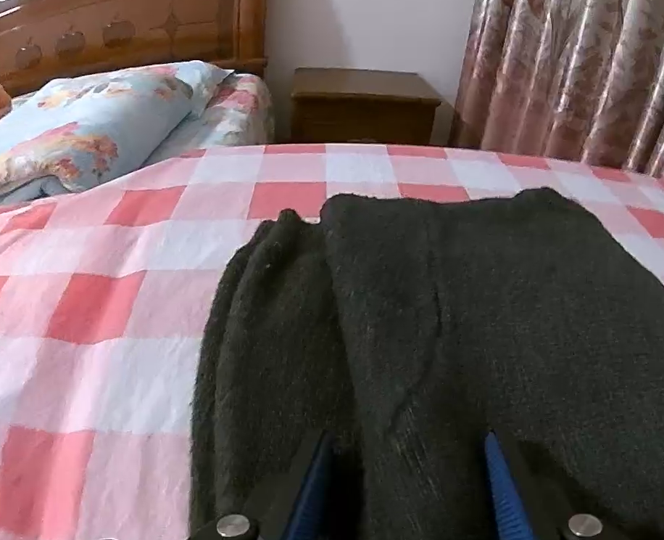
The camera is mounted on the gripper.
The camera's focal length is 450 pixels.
Depth-wise, which is further back, the sweater near <490, 367> or the boxy brown nightstand near <367, 106>? Use a full sentence.
Between the sweater near <490, 367> and the boxy brown nightstand near <367, 106>, the one lying at greater depth is the boxy brown nightstand.
Depth-wise, which is further back, pixel <378, 17> or pixel <399, 393>? Use a full sentence.
Between pixel <378, 17> and pixel <399, 393>, the one lying at greater depth is pixel <378, 17>.
Depth-wise, which is further back, pixel <554, 518> or pixel <396, 243>? Use a full sentence.
Between pixel <554, 518> and pixel <396, 243>, the one lying at greater depth is pixel <396, 243>.
Depth-wise, which is further back, pixel <277, 277> or pixel <186, 272>? Use a full sentence.
Between pixel <277, 277> and pixel <186, 272>, the one lying at greater depth is pixel <186, 272>.
Along the viewing direction, how far away is pixel <493, 374>? Measure in inches. Use a full sentence.
The camera sees pixel <493, 374> at a depth of 5.6 inches.
What is the true 3D distance from the boxy brown nightstand near <367, 106> to the sweater near <490, 367>? Measure in inches. Use a full sentence.
The Euclidean distance from the boxy brown nightstand near <367, 106> to the sweater near <490, 367> measures 54.2 inches.
